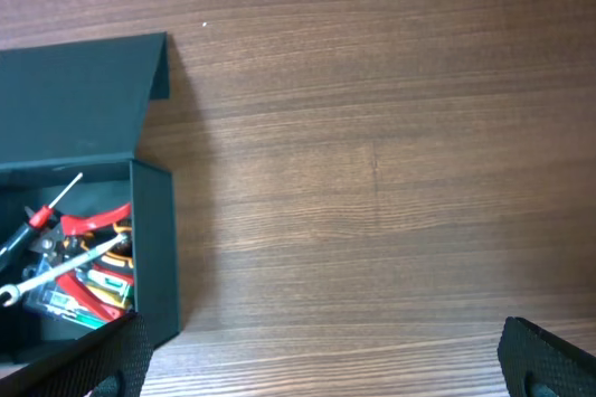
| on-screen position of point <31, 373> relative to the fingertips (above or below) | Below. |
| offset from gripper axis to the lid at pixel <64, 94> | 27.6 cm left and 1.6 cm up. |
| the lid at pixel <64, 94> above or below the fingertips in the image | Above. |
